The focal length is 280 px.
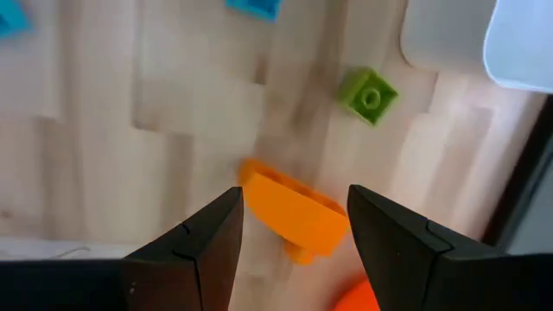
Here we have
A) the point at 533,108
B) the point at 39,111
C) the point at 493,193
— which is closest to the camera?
the point at 39,111

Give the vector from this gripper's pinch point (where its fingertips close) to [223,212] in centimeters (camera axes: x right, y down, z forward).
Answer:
(-2.6, -0.2, -2.8)

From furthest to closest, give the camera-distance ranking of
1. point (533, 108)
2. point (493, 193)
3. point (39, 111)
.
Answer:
point (493, 193) > point (533, 108) > point (39, 111)

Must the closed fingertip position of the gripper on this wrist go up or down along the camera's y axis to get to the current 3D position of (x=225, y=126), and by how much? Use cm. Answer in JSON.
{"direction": "up", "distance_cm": 3.9}

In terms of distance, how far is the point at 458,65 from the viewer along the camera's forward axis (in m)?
0.17

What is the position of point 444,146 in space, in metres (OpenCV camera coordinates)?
(0.157, -0.007, 0.260)

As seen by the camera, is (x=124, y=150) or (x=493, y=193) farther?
(x=493, y=193)

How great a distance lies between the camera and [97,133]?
0.628 feet

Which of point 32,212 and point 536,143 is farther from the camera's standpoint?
point 536,143

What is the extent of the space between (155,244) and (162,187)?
162mm

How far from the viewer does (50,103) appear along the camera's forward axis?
0.18m

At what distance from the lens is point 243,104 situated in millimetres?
207

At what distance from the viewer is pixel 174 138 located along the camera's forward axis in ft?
0.67

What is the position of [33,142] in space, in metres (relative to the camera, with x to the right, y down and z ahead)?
(-0.161, -0.007, 0.185)

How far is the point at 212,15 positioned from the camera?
0.18 meters

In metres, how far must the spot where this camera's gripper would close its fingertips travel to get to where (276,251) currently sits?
0.17

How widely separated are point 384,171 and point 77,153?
24.4cm

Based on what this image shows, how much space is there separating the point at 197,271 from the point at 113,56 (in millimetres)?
172

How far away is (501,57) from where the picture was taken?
23.6cm

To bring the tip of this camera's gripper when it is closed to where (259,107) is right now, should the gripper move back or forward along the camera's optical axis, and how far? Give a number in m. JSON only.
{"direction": "forward", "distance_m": 0.102}

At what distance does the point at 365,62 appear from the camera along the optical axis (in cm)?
21.7

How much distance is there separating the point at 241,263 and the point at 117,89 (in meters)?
0.17

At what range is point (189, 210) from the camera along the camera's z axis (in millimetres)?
225

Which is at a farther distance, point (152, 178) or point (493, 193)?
point (493, 193)

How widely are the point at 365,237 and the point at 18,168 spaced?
225 mm

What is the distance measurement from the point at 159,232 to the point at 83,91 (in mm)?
118

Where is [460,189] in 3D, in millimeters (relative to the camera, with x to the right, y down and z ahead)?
(187, 36, 282)
